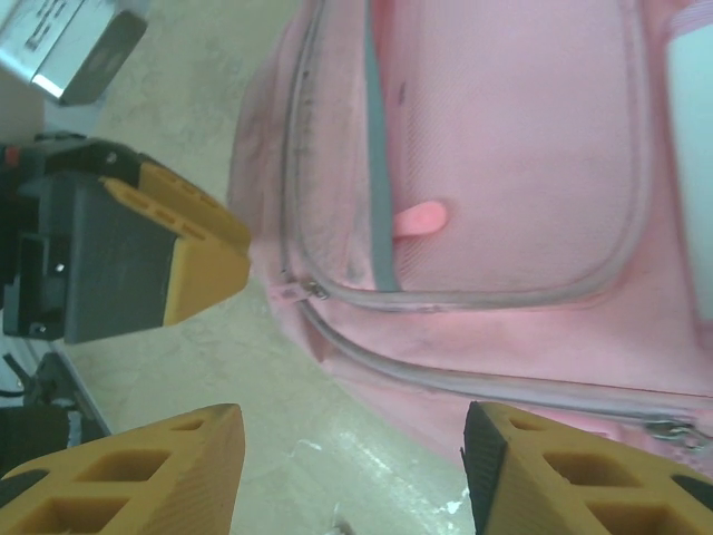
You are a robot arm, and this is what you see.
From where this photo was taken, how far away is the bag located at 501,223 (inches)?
6.8 in

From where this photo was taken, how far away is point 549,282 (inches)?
6.4 in

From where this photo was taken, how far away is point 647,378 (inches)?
6.0 in

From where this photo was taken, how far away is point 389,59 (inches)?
8.4 in

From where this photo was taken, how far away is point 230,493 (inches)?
3.4 in

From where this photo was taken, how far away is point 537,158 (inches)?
6.7 in

